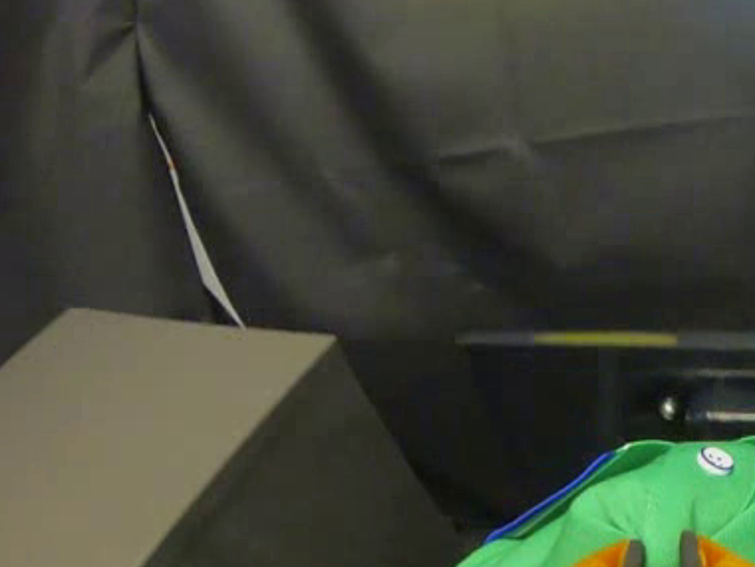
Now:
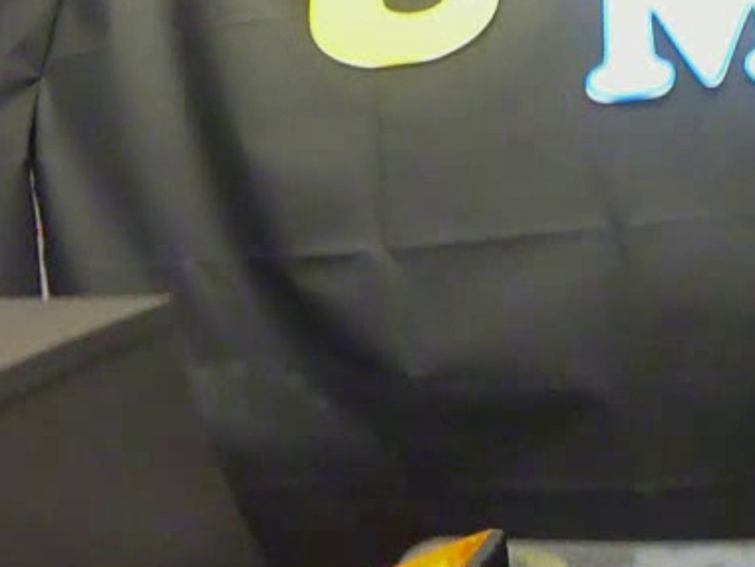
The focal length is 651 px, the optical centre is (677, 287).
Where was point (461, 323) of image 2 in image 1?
[612, 215]
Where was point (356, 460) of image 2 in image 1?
[516, 342]
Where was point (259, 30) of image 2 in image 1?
out of view
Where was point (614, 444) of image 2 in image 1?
out of view
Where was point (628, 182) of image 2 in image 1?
out of view
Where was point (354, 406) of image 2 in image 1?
[511, 294]
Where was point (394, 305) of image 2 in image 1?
[543, 200]
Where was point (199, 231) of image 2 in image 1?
[336, 144]
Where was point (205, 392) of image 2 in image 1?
[363, 291]
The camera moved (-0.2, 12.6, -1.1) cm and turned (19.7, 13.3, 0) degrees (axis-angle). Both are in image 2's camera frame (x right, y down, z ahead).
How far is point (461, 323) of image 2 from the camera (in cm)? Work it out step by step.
Same point in image 1: (612, 215)
Lens distortion: too large to triangulate
Depth ≈ 81.4 cm
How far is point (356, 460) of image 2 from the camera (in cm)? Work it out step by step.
Same point in image 1: (516, 342)
Lens distortion: too large to triangulate
Depth ≈ 82.3 cm
